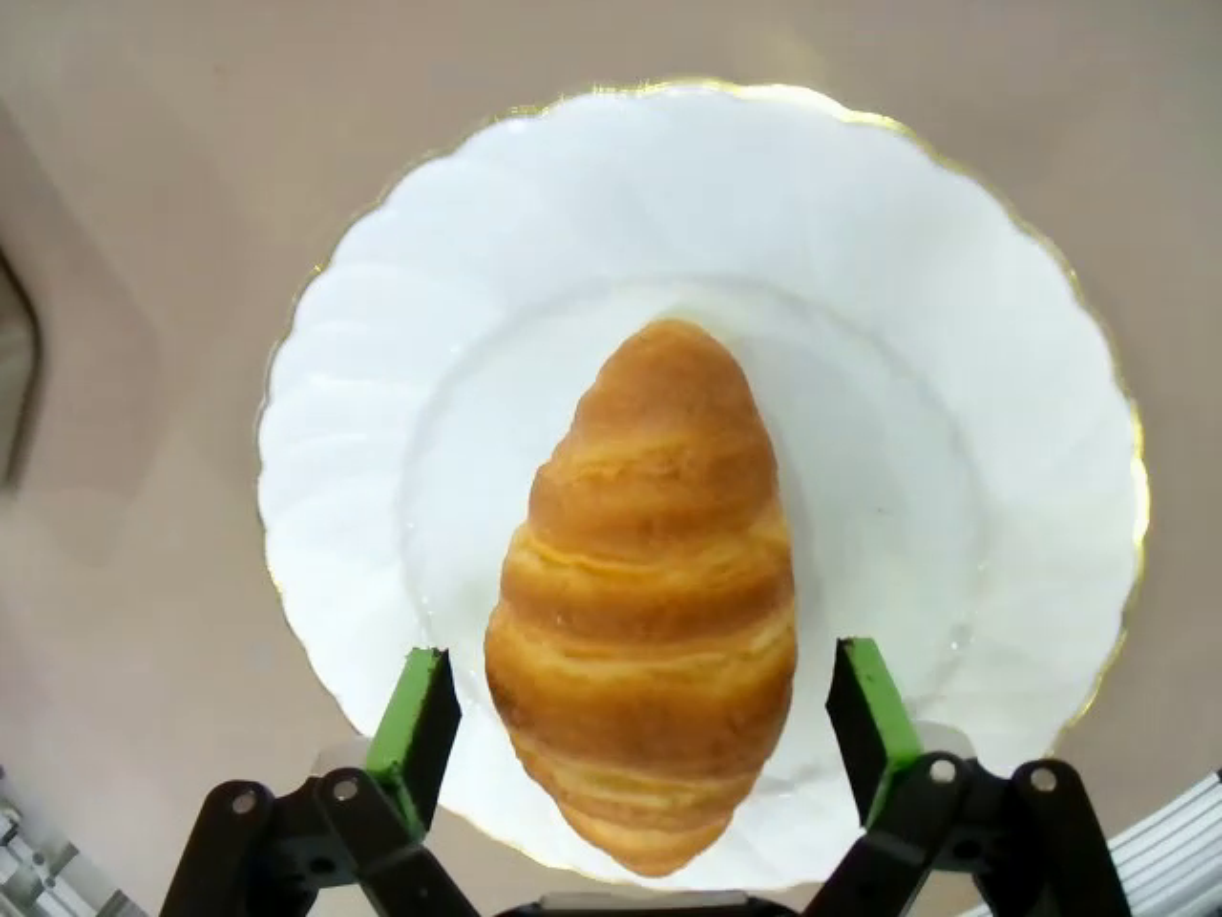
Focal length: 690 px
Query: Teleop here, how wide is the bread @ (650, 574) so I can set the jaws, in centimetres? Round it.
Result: Around 6 centimetres, I'd say.
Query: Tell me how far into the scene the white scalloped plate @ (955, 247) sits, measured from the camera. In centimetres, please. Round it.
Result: Approximately 11 centimetres.
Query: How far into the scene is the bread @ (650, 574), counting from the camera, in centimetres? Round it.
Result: It's roughly 12 centimetres from the lens.
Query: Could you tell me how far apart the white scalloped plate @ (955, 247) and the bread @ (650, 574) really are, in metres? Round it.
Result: Close to 0.08 metres.
